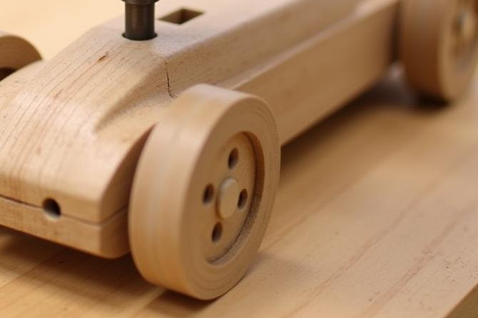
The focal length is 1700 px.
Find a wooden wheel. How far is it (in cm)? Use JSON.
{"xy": [203, 192], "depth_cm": 39.6}
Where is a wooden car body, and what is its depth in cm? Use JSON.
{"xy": [125, 83], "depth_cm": 41.8}
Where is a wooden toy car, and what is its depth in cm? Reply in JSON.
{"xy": [185, 103], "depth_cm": 39.9}
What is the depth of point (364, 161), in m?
0.485
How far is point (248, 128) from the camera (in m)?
0.406
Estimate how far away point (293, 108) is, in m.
0.465
